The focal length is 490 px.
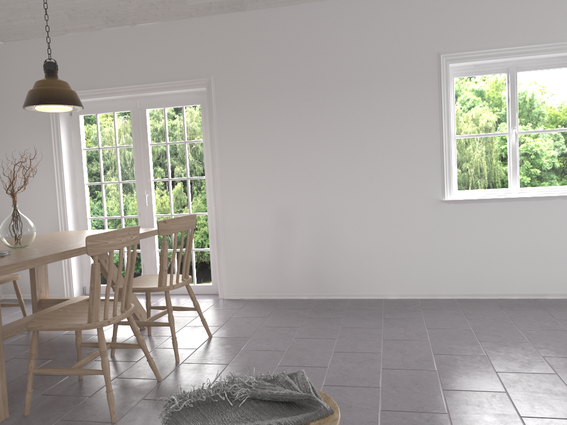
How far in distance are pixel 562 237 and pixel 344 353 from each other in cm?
224

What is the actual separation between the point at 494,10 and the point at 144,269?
400 centimetres

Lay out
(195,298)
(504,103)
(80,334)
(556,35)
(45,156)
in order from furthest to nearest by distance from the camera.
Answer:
(45,156), (504,103), (556,35), (195,298), (80,334)

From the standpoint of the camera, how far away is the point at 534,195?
4098mm

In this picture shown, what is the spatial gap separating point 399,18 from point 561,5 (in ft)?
4.11

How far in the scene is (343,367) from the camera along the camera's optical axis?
2.85m

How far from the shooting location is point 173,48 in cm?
460

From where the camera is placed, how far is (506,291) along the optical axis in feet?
13.6

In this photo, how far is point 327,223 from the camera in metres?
4.42

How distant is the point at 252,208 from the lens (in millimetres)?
4557

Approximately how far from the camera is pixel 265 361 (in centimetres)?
301

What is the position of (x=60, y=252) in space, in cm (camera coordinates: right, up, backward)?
(-130, -23, -286)

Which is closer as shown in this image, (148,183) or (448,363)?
(448,363)

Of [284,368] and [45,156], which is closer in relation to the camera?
[284,368]

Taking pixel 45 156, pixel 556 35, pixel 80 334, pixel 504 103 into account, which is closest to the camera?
pixel 80 334

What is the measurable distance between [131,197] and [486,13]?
369cm

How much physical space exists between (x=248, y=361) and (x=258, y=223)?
1734 mm

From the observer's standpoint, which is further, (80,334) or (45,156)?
(45,156)

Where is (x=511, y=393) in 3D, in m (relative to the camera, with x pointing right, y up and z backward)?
(1.12, -0.89, -2.40)

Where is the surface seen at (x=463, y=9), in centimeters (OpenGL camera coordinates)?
(149, 168, -405)

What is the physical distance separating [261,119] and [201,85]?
67 centimetres

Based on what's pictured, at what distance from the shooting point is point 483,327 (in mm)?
3430

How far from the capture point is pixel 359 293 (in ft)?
14.5
